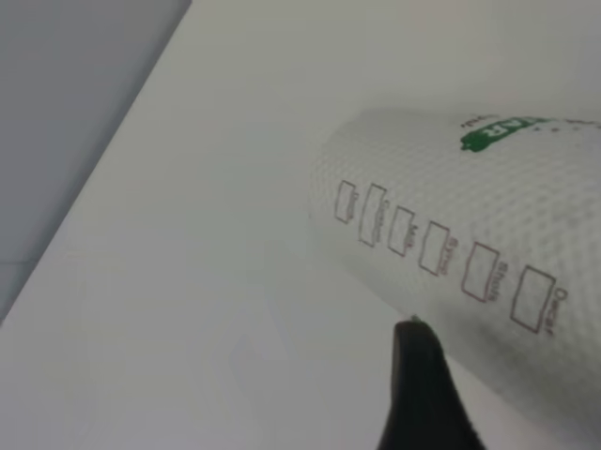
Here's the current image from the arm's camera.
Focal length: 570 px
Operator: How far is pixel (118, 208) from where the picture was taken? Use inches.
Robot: 15.7 inches.
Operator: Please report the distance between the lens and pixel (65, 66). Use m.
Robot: 0.375 metres.
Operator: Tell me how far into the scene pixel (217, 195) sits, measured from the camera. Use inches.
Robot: 12.9 inches.
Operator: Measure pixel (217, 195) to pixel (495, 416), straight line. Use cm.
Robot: 18.7 centimetres.
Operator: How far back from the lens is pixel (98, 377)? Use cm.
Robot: 41.0 centimetres.
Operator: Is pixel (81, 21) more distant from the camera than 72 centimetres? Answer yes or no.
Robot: No.
